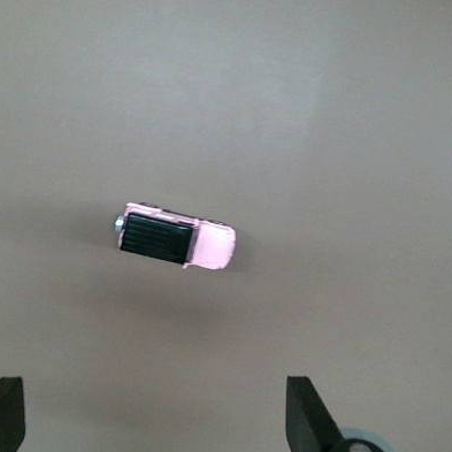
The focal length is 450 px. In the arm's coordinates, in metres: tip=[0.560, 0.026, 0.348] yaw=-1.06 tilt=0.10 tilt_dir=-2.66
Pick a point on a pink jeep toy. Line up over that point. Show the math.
Pink jeep toy: at (153, 231)
Going straight down, the gripper lands at: (175, 218)
Offset right in the image ≈ -0.022 m
Offset up in the image ≈ -0.011 m
Image right, in the arm's axes = (cos(yaw), sin(yaw)) = (cos(-1.06), sin(-1.06)) = (0.489, -0.872)
Image up, in the arm's axes = (-sin(yaw), cos(yaw)) = (0.872, 0.489)
Move = offset right × image right + offset up × image up = -0.022 × (0.489, -0.872) + (-0.011) × (0.872, 0.489) = (-0.020, 0.014) m
Goal = tip + move = (0.560, 0.026) + (-0.020, 0.014) = (0.540, 0.040) m
Distance to move = √((-0.020)² + 0.014²) = 0.024 m
Already lined up (within 0.02 m)? 0.024 ≥ 0.02, so no
